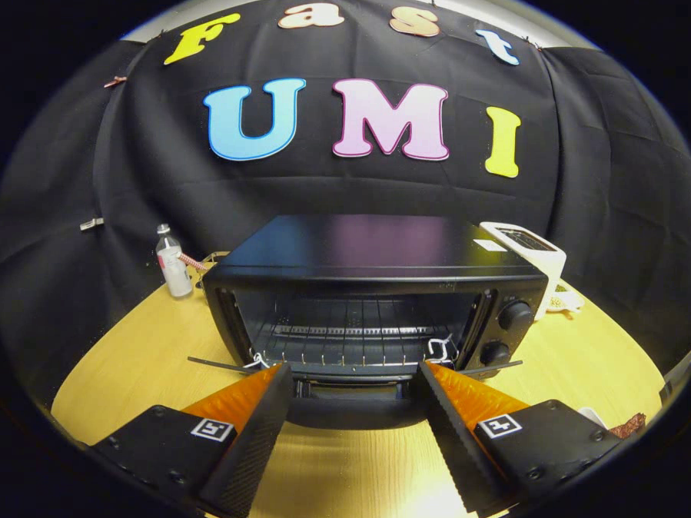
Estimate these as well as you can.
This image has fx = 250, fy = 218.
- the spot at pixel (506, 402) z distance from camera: 76 mm.
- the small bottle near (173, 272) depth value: 449 mm.
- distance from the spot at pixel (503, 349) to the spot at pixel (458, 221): 221 mm.
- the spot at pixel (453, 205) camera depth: 742 mm.
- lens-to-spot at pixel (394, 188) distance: 711 mm.
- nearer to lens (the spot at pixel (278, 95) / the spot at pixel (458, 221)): The spot at pixel (458, 221).
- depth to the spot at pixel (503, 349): 214 mm.
